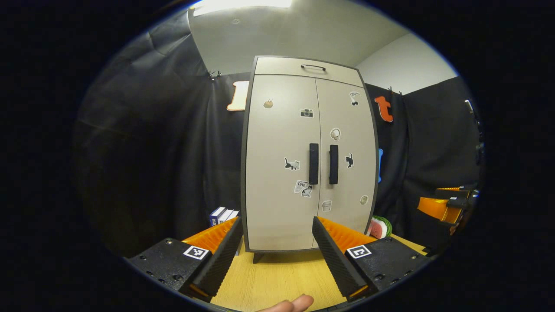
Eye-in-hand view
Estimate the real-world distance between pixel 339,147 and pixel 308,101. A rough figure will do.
~222 mm
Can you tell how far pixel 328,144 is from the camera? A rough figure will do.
~452 mm
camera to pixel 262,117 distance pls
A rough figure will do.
~448 mm
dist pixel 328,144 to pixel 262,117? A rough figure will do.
~247 mm
